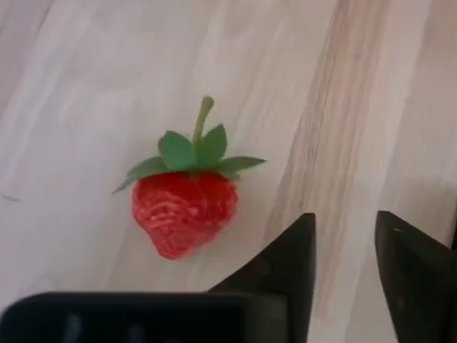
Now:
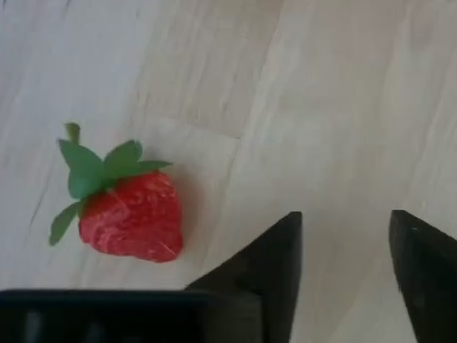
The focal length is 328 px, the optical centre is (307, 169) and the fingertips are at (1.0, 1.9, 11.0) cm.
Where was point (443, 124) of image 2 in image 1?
[255, 113]
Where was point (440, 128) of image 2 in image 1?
[251, 116]
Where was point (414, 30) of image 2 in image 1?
[230, 19]
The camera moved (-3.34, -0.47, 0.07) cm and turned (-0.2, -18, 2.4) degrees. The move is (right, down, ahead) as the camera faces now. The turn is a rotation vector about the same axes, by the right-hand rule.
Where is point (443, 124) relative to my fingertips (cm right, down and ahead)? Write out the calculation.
In image 1: (255, 113)
Lens distortion: small
With the camera's turn undone = (255, 113) rotated by (0.2, 18, -2.4) degrees = (357, 112)
Shift in x = 357 − 443 = -86 px
Pixels from centre = 357 − 307 = 50 px
Depth = (focal length × move right − pixels from centre × move ahead) ÷ shift = (328 × (-3.34) − 50 × 0.07) ÷ (-86) = (-1095.52 − 3.5) ÷ (-86) = -1099.02 ÷ (-86) = 12.8 cm
Right of the camera = (x − centre x) × depth ÷ focal length = (443 − 307) × 12.8 ÷ 328 = 5.3 cm
Down from the camera = (y − centre y) × depth ÷ focal length = (124 − 169) × 12.8 ÷ 328 = -1.8 cm
From the fingertips = (right, down, depth) − fingertips = (5.3, -1.8, 12.8) − (1.0, 1.9, 11.0) = (4.3, -3.7, 1.8) cm
Between the fingers? no
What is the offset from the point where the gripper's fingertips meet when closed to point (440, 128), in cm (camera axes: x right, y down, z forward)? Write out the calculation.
In image 1: (251, 116)
Lens distortion: small
With the camera's turn undone = (251, 116) rotated by (0.2, 18, -2.4) degrees = (353, 115)
Shift in x = 353 − 440 = -87 px
Pixels from centre = 353 − 307 = 46 px
Depth = (focal length × move right − pixels from centre × move ahead) ÷ shift = (328 × (-3.34) − 46 × 0.07) ÷ (-87) = (-1095.52 − 3.22) ÷ (-87) = -1098.74 ÷ (-87) = 12.6 cm
Right of the camera = (x − centre x) × depth ÷ focal length = (440 − 307) × 12.6 ÷ 328 = 5.1 cm
Down from the camera = (y − centre y) × depth ÷ focal length = (128 − 169) × 12.6 ÷ 328 = -1.6 cm
From the fingertips = (right, down, depth) − fingertips = (5.1, -1.6, 12.6) − (1.0, 1.9, 11.0) = (4.1, -3.5, 1.6) cm
Between the fingers? no
